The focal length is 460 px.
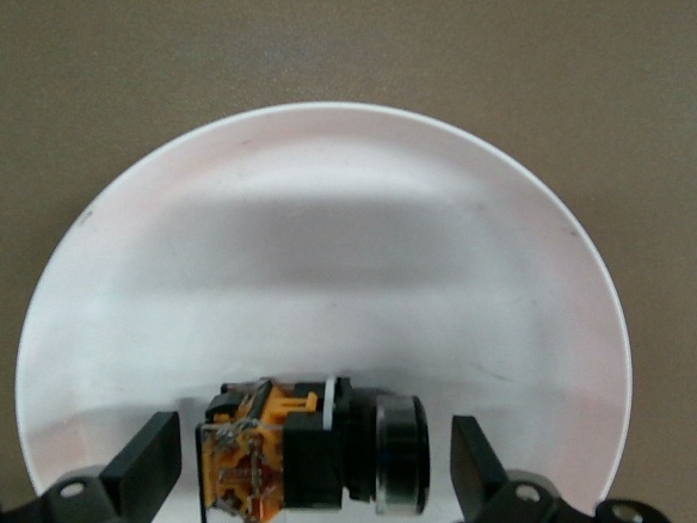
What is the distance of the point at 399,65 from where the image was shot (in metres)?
0.138

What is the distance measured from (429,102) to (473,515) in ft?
0.385

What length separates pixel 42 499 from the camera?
0.356 ft

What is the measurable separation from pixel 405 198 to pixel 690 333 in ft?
0.369

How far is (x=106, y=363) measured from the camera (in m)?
0.149

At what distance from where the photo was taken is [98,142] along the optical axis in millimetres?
139

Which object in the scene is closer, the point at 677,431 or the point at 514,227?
the point at 514,227

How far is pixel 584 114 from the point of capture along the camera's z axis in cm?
14.3

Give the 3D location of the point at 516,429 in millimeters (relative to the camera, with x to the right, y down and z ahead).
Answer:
(59, 59, 161)

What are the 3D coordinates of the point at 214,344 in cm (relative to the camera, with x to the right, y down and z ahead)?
(-4.4, 2.7, 15.2)

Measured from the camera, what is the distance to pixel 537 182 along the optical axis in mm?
126

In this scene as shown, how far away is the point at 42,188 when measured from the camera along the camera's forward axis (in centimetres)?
14.1

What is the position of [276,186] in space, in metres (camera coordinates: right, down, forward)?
(-0.022, -0.023, 0.141)

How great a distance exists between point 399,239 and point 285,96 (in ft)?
0.183

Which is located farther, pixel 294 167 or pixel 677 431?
pixel 677 431

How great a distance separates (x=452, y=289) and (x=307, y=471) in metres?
0.071

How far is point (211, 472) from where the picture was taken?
131 millimetres

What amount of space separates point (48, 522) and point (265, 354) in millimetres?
70

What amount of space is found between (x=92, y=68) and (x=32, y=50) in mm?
17

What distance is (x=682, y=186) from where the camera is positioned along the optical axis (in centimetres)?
14.9

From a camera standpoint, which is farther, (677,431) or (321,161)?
(677,431)
